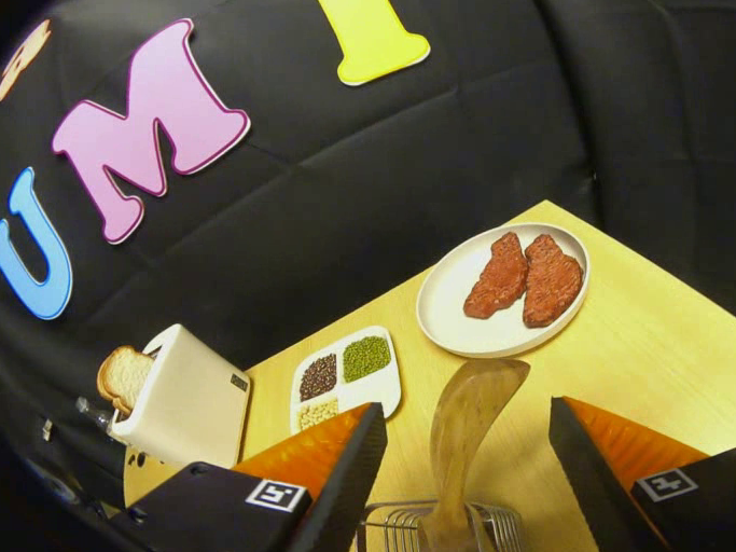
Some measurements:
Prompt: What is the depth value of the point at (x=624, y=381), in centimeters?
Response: 20.8

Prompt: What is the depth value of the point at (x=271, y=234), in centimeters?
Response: 57.6

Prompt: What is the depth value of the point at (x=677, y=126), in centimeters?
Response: 37.5

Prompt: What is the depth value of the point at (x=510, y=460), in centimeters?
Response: 22.1

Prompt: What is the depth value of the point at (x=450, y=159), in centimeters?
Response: 57.4

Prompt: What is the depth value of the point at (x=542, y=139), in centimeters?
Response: 58.2

